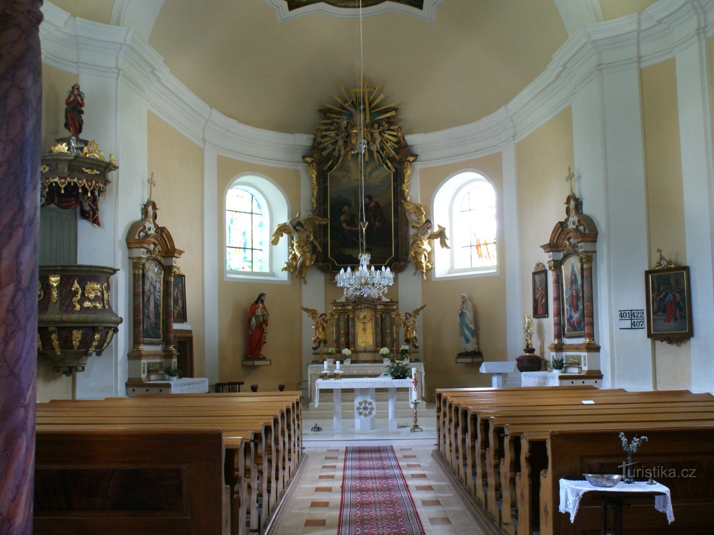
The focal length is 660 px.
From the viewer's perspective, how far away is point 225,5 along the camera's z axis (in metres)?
13.1

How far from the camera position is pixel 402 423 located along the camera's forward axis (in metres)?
11.9

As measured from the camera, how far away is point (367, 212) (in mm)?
16186

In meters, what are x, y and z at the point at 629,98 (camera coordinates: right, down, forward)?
(4.46, -2.77, 10.77)

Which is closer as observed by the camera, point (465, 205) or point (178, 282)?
point (178, 282)

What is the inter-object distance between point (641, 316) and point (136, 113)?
8.86 meters

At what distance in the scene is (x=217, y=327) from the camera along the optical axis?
14427 millimetres

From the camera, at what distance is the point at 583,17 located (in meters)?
11.4

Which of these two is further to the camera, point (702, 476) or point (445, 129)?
point (445, 129)

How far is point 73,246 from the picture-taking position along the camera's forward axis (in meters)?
9.82

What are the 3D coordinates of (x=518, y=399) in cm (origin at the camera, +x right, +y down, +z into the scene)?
(182, 149, 744)

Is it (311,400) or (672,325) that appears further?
(311,400)

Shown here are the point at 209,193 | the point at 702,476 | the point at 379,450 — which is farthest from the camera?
the point at 209,193

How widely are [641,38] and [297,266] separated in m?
8.78

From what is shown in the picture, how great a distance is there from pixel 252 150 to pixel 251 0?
351cm

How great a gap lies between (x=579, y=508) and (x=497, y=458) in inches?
54.1

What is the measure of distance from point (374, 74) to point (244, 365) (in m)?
7.51

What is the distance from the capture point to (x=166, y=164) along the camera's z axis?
12.6 meters

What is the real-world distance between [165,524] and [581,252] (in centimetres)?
876

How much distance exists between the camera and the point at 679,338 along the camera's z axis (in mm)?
9791

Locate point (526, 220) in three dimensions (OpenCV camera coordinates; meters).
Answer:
(3.65, -1.02, 14.21)

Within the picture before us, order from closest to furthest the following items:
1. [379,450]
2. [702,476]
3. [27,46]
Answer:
[27,46] → [702,476] → [379,450]

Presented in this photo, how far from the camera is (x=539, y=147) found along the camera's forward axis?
44.4 feet
